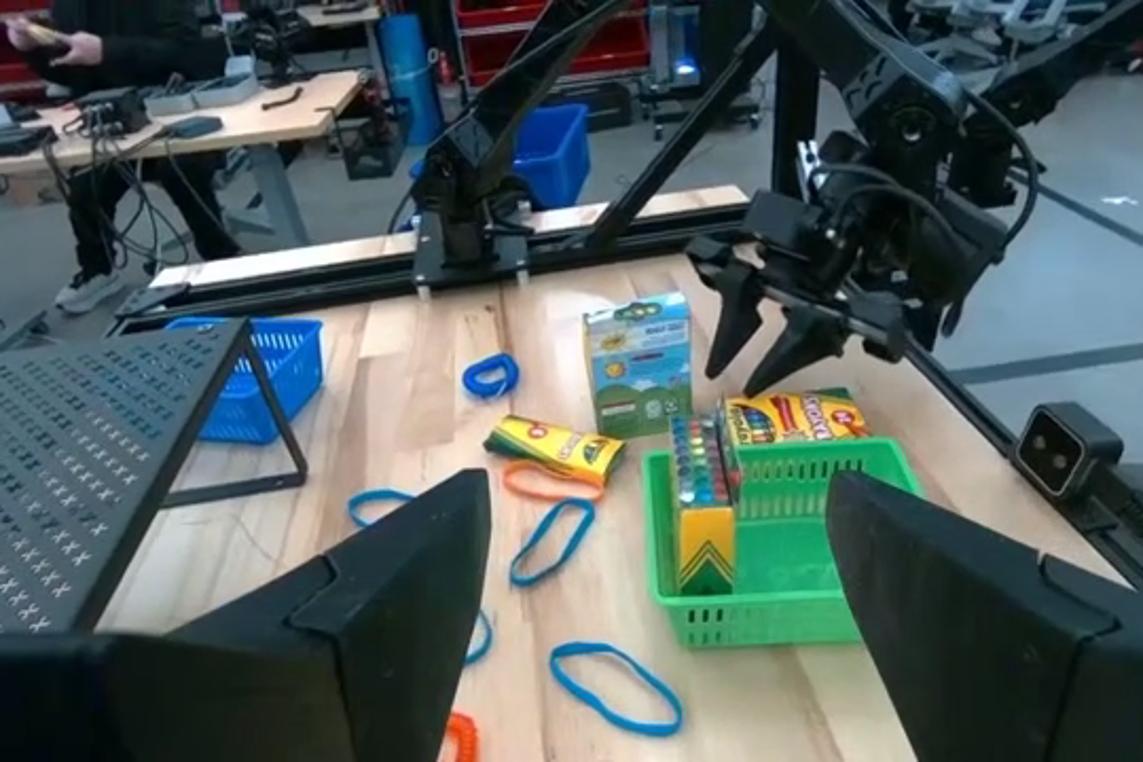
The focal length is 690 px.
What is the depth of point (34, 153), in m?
1.652
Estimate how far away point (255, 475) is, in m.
0.523
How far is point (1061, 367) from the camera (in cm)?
189.2
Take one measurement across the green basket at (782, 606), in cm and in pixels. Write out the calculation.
Real span ≈ 11.7 cm
Opposite edges: (780, 446), (788, 643)
Span in pixels = √((788 - 780)² + (643 - 446)²) = 197 px
